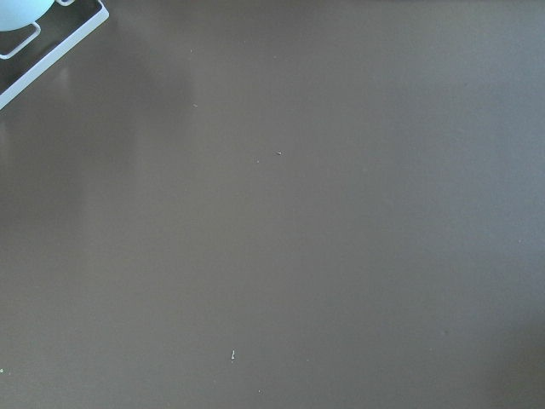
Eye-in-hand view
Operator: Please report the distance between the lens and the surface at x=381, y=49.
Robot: Close to 38.5 cm.
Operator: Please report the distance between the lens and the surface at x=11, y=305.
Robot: Close to 35.1 cm.
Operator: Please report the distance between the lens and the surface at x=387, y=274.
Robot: Close to 37.5 cm.
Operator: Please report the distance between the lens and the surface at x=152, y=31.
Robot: Close to 37.1 cm.
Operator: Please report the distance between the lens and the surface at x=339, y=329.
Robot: Close to 37.0 cm.
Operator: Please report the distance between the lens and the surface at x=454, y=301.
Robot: Close to 37.9 cm.
